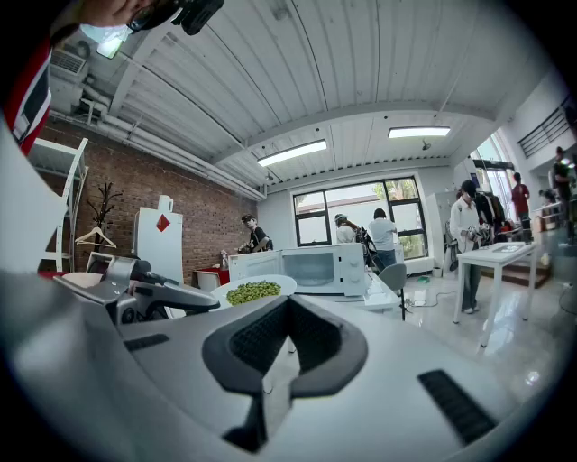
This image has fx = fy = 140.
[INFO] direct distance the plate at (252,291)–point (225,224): 2.72 metres
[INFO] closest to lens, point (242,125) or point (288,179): Point (242,125)
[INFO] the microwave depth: 0.65 metres
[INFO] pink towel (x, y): Not visible
